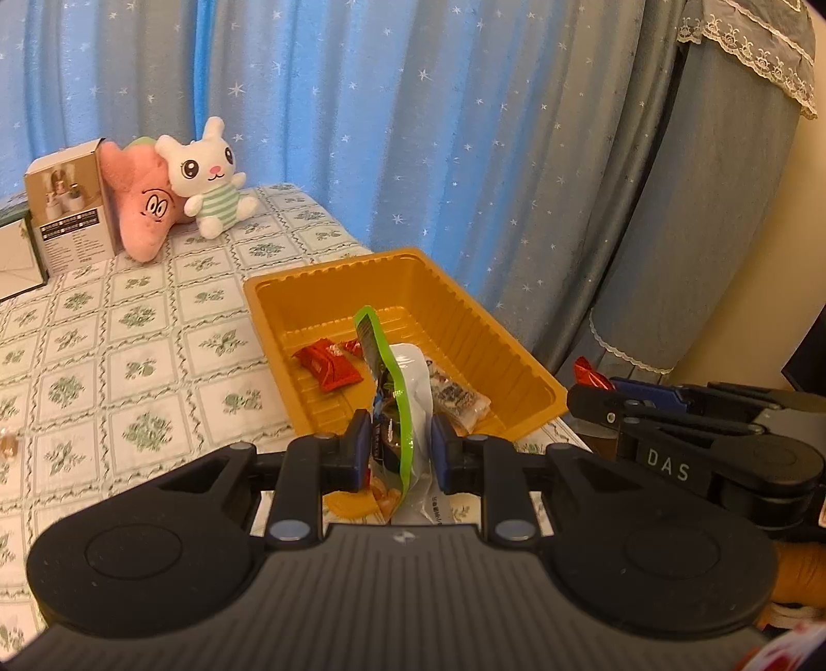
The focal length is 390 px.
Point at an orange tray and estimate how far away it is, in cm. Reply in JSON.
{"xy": [464, 305], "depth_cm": 39.2}
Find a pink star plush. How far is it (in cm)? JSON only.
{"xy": [144, 206], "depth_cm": 47.9}
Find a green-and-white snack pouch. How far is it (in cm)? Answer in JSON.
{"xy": [397, 407], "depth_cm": 13.5}
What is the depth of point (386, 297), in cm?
46.1
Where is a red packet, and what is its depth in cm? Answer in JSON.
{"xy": [327, 364], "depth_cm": 35.5}
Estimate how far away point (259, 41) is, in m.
0.54
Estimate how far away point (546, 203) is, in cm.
102.8
